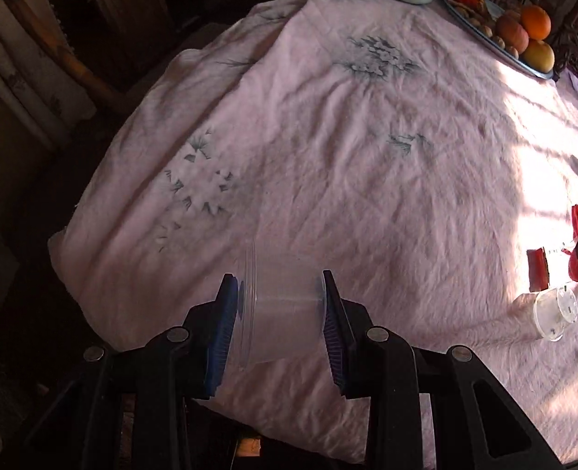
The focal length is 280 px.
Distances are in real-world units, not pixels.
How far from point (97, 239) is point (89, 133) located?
4.734 feet

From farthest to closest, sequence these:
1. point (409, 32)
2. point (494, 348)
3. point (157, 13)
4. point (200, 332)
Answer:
1. point (157, 13)
2. point (409, 32)
3. point (494, 348)
4. point (200, 332)

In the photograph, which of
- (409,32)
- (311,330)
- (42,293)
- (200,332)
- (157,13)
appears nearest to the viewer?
(200,332)

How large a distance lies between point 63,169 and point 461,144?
1555 mm

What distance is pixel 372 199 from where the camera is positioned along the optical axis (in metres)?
0.218

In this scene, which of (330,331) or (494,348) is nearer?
(330,331)

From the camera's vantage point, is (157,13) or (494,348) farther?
(157,13)

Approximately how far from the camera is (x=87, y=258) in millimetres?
173

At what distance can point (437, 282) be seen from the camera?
20.2 cm

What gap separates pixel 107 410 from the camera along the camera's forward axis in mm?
51

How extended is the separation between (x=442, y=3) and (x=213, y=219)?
0.586m

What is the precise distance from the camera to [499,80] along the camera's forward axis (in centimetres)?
30.1

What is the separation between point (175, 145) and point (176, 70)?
110mm

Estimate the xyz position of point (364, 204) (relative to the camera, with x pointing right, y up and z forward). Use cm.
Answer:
(5.9, 2.3, 21.6)

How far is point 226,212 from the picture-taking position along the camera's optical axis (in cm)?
19.8

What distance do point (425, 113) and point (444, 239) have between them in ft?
0.445

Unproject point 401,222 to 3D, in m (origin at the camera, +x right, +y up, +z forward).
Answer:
(0.090, 0.009, 0.214)

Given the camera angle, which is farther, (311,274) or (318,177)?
(318,177)

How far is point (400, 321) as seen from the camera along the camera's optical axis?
189 millimetres

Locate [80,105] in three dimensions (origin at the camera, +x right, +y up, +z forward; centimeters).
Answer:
(-117.4, 70.3, 115.3)

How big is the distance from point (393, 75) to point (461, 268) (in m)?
0.216

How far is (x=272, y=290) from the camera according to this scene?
0.111 meters

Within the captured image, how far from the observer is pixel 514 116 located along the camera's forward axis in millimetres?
277
